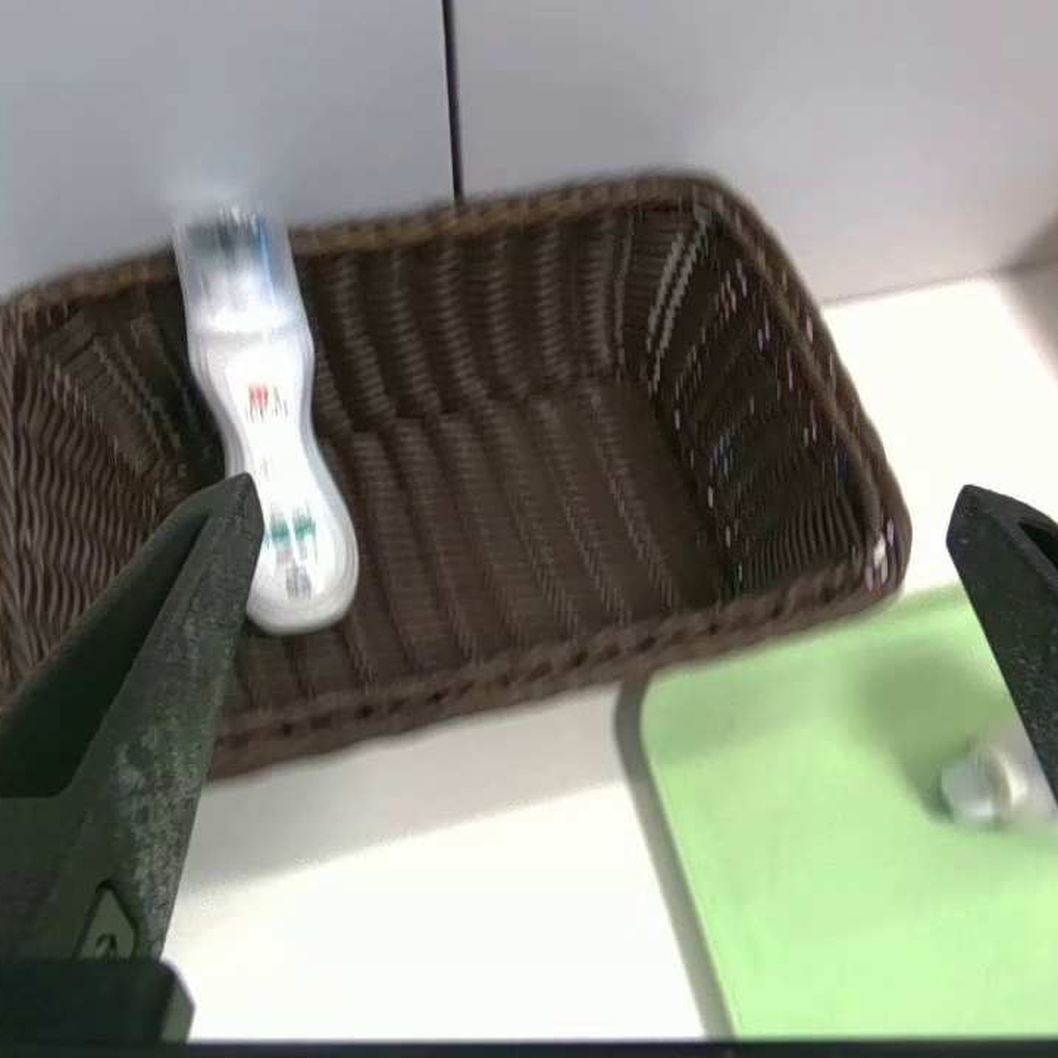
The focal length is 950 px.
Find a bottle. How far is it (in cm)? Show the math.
Location: (257, 413)
Edges: (219, 209), (315, 630)
Size in pixels = sqrt((315 - 219)**2 + (630 - 209)**2) = 432 px
Physical size ~ 15.4 cm
Distance = focal length * physical size / size in pixels = 950 * 15.4 / 432 = 33.9 cm
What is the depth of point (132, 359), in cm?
37.5
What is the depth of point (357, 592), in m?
0.397
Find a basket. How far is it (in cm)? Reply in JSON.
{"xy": [532, 441], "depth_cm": 43.3}
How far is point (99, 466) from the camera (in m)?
0.373
